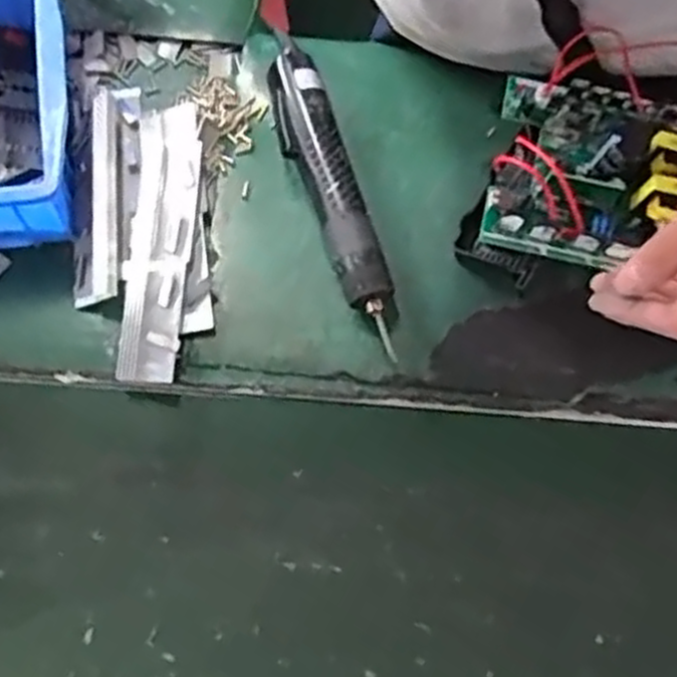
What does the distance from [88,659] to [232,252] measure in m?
0.29

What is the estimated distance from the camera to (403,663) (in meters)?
0.50

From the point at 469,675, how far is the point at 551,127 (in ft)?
1.22

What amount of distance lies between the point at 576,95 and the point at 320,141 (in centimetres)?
17.5

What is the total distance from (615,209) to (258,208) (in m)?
0.24

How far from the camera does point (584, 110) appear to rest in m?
0.57

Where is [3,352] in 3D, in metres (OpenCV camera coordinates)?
(-0.236, 0.009, 0.535)

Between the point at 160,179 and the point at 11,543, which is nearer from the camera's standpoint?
the point at 11,543

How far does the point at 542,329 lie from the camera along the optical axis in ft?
1.82

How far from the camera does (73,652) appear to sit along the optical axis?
1.582 feet

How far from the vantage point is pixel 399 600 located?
511 mm

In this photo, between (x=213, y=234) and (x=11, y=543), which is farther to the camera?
(x=213, y=234)

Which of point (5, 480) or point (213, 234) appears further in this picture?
point (213, 234)

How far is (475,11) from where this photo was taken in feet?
1.78

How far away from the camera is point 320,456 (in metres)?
0.53

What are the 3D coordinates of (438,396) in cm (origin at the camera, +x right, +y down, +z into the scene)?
(6.7, 4.0, 55.2)

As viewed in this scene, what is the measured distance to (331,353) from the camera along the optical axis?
554mm

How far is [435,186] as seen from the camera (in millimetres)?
591

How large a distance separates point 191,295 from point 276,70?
0.18 m

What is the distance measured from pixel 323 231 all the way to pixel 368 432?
0.14m

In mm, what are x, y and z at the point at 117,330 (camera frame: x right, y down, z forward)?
(-156, -5, 541)
